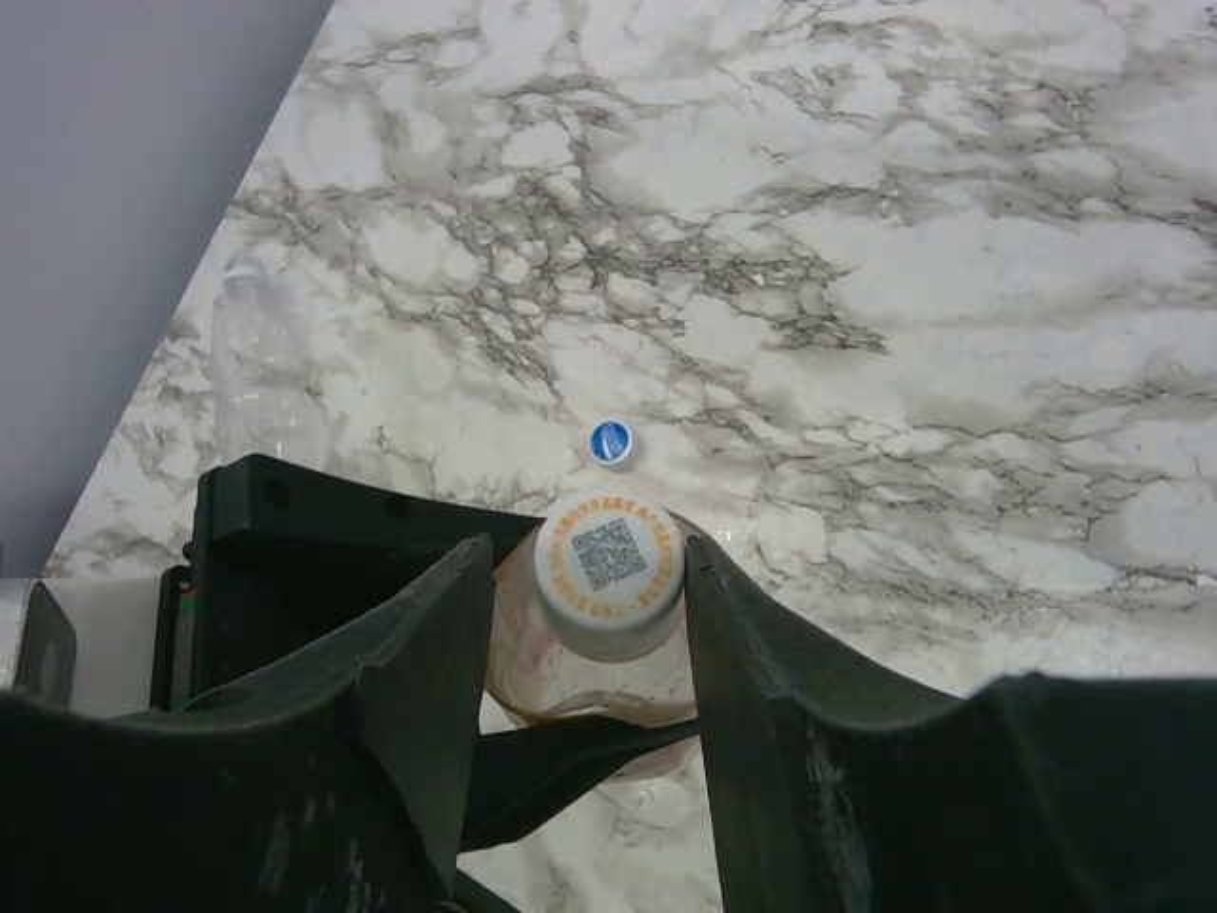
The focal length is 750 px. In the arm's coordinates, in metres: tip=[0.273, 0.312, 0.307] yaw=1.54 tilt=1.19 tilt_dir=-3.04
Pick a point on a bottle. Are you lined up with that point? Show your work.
Bottle: pixel (590, 636)
Going straight down, the gripper lands at: (585, 559)
Gap right in the picture ≈ 0.002 m
Gap up in the picture ≈ -0.015 m
Picture right, in the arm's axes = (cos(yaw), sin(yaw)) = (cos(1.54), sin(1.54)) = (0.031, 1.000)
Picture up, in the arm's axes = (-sin(yaw), cos(yaw)) = (-1.000, 0.031)
Move = gap right × picture right + gap up × picture up = 0.002 × (0.031, 1.000) + (-0.015) × (-1.000, 0.031) = (0.015, 0.002) m
Goal = tip + move = (0.273, 0.312) + (0.015, 0.002) = (0.288, 0.314) m
Length of the move = √(0.015² + 0.002²) = 0.015 m
Lined up (within 0.02 m)? 0.015 < 0.02, so yes
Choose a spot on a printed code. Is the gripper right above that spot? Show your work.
Printed code: pixel (605, 550)
Going straight down, the gripper lands at: (585, 559)
Gap right in the picture ≈ 0.007 m
Gap up in the picture ≈ 0.000 m
Picture right, in the arm's axes = (cos(yaw), sin(yaw)) = (cos(1.54), sin(1.54)) = (0.031, 1.000)
Picture up, in the arm's axes = (-sin(yaw), cos(yaw)) = (-1.000, 0.031)
Move = gap right × picture right + gap up × picture up = 0.007 × (0.031, 1.000) + 0.000 × (-1.000, 0.031) = (0.000, 0.007) m
Goal = tip + move = (0.273, 0.312) + (0.000, 0.007) = (0.273, 0.319) m
Length of the move = √(0.000² + 0.007²) = 0.007 m
Lined up (within 0.02 m)? 0.007 < 0.02, so yes
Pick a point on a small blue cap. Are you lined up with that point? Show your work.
Small blue cap: pixel (611, 442)
Going straight down, the gripper lands at: (585, 559)
Gap right in the picture ≈ -0.088 m (measured in the arm's xy plane; from this camera angle, the point appears right of the landing spot)
Gap up in the picture ≈ 0.121 m
Picture right, in the arm's axes = (cos(yaw), sin(yaw)) = (cos(1.54), sin(1.54)) = (0.031, 1.000)
Picture up, in the arm's axes = (-sin(yaw), cos(yaw)) = (-1.000, 0.031)
Move = gap right × picture right + gap up × picture up = -0.088 × (0.031, 1.000) + 0.121 × (-1.000, 0.031) = (-0.124, -0.084) m
Goal = tip + move = (0.273, 0.312) + (-0.124, -0.084) = (0.149, 0.228) m
Length of the move = √((-0.124)² + (-0.084)²) = 0.150 m
Lined up (within 0.02 m)? 0.150 ≥ 0.02, so no
